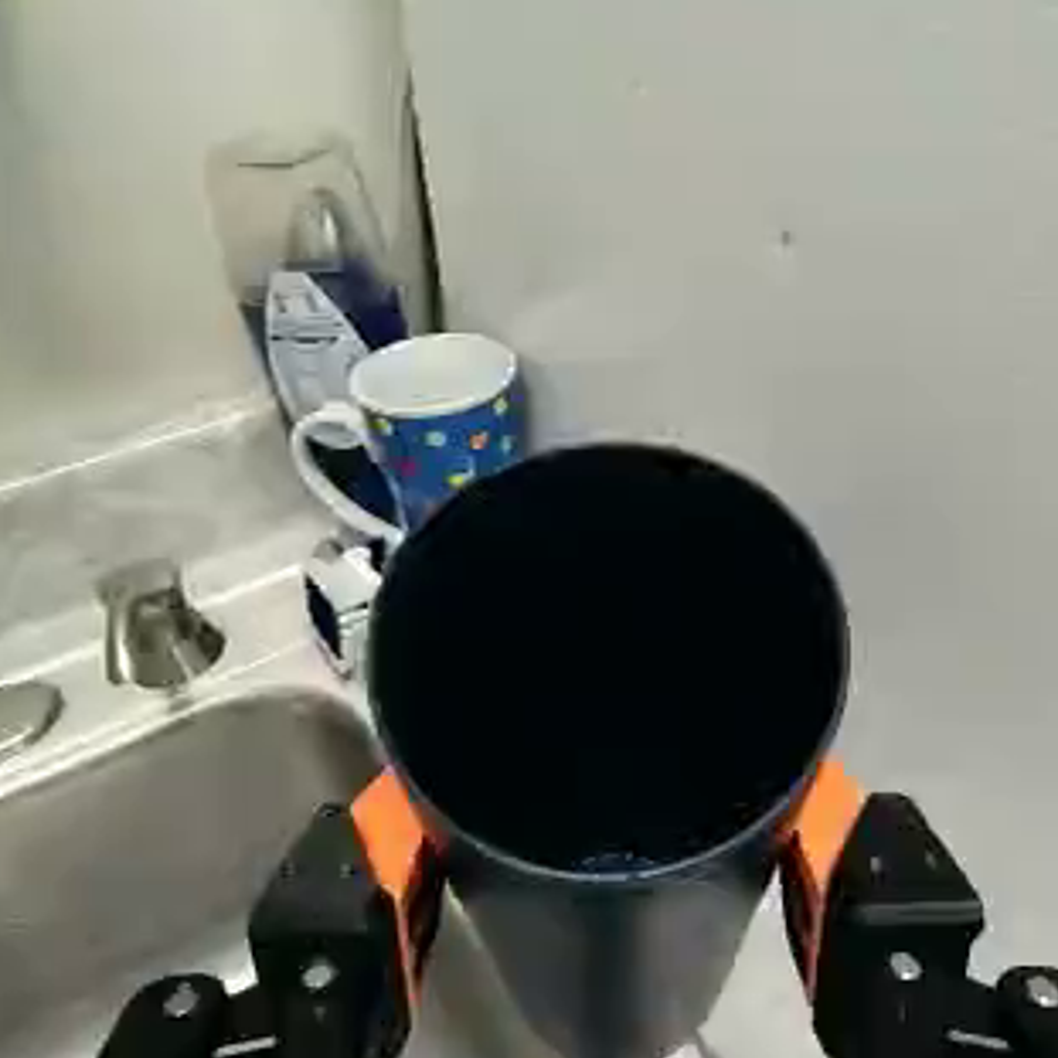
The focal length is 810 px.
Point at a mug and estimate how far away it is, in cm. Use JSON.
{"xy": [440, 420], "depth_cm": 40.6}
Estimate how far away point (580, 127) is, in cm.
31.8
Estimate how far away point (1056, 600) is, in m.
0.219
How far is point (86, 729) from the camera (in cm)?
44.2
